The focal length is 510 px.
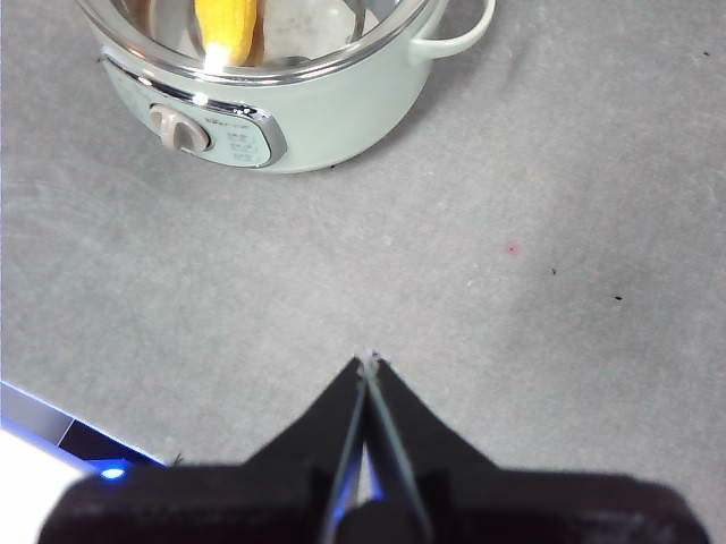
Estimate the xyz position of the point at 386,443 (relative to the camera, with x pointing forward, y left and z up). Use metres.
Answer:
(0.095, -0.003, -0.032)

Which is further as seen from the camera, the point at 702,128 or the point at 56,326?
the point at 702,128

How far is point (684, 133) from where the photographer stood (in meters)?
0.437

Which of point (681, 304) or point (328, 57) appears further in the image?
point (681, 304)

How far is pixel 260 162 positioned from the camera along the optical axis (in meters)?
0.350

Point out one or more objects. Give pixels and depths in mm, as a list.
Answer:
- lid (285, 34): 400 mm
- pot (319, 108): 315 mm
- yellow corn (225, 32): 340 mm

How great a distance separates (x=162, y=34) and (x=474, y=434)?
379 millimetres

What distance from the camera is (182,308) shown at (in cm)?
38.7

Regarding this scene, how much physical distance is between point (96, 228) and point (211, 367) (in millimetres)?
142

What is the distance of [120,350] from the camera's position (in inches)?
14.87

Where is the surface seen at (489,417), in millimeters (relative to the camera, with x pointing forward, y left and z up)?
(377, -86, -109)

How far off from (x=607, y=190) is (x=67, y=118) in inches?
17.50

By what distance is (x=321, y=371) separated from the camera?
381 millimetres

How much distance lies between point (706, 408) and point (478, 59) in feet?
1.097

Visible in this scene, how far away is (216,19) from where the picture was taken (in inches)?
13.33

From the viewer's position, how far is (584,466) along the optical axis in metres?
0.372

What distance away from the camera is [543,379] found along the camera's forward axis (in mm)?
385

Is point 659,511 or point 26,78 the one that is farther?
point 26,78
